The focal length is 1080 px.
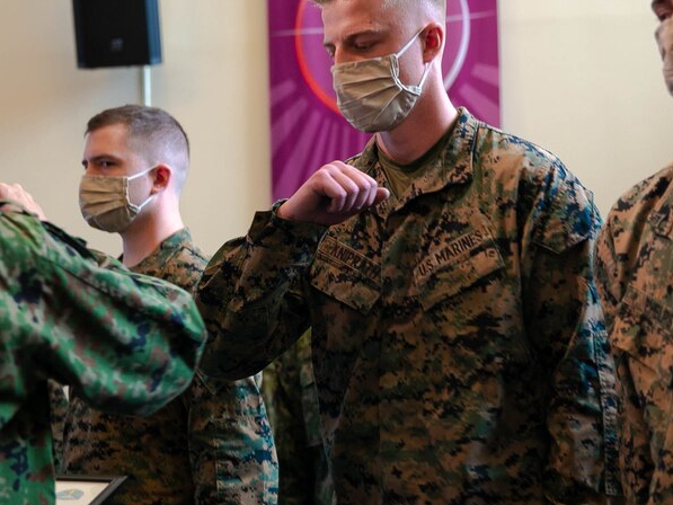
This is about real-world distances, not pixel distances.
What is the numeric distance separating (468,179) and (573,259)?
0.81 ft

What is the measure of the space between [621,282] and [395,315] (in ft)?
1.37

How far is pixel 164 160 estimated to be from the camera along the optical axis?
2.89 meters

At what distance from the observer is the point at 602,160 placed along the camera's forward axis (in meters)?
4.40

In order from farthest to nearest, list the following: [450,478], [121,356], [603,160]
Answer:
[603,160] > [450,478] > [121,356]

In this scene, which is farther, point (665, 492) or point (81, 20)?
point (81, 20)

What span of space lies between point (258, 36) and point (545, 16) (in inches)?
47.5

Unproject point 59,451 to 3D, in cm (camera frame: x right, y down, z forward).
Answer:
(-67, 48, 262)

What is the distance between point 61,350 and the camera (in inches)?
53.2

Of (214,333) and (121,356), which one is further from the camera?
(214,333)

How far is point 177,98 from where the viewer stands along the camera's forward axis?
4652 millimetres

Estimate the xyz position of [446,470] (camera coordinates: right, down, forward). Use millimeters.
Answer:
(195, 385, 1925)

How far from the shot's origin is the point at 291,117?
4554mm

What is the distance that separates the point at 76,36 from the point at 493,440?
3.15 m

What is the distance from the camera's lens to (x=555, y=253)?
1.96 m

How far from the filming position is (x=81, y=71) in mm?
4719

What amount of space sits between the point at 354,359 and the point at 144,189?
103 centimetres

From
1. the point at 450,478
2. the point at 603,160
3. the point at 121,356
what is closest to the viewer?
the point at 121,356

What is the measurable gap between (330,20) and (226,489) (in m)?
1.03

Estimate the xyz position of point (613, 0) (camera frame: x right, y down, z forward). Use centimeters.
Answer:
(112, -102, 437)

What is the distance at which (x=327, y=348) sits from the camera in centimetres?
208

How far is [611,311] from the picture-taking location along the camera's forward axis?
1.86 m
